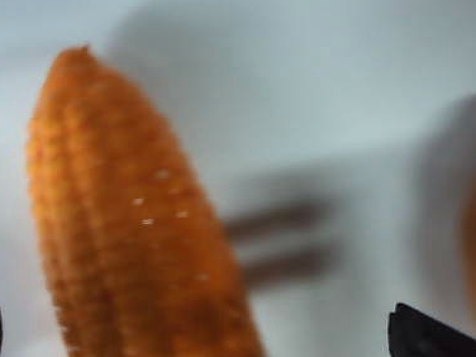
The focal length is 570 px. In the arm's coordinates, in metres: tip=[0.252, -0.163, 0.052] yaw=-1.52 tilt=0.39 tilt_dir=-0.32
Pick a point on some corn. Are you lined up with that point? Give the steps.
Corn: pixel (165, 324)
Where the gripper would land: (197, 326)
Offset right in the image ≈ -0.010 m
Offset up in the image ≈ 0.006 m
Image right, in the arm's axes = (cos(yaw), sin(yaw)) = (cos(-1.52), sin(-1.52)) = (0.051, -0.999)
Image up, in the arm's axes = (-sin(yaw), cos(yaw)) = (0.999, 0.051)
Move = offset right × image right + offset up × image up = -0.010 × (0.051, -0.999) + 0.006 × (0.999, 0.051) = (0.005, 0.010) m
Target = tip + move = (0.252, -0.163) + (0.005, 0.010) = (0.257, -0.153) m
Length of the move = √(0.005² + 0.010²) = 0.011 m
Lined up (within 0.02 m)? 0.011 < 0.02, so yes
